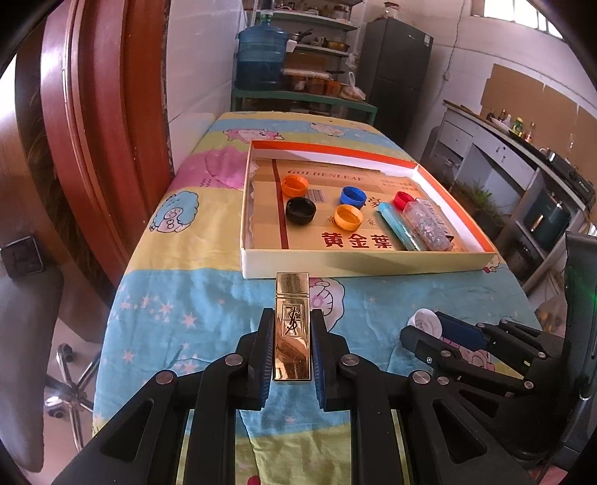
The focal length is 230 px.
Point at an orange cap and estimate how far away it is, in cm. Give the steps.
Pixel: (347, 216)
Endpoints: (335, 211), (361, 224)
Apparent span = sqrt((361 - 335)^2 + (224 - 211)^2) = 29 px
Physical span: about 3.1 cm
Depth = focal length * physical span / apparent span = 230 * 3.1 / 29 = 24.6 cm
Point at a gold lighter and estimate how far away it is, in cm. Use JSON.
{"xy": [293, 317], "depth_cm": 11.4}
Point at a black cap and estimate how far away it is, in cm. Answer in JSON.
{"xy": [301, 211], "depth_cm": 22.9}
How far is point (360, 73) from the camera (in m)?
1.710
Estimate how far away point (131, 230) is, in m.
0.245
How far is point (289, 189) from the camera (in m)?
0.246
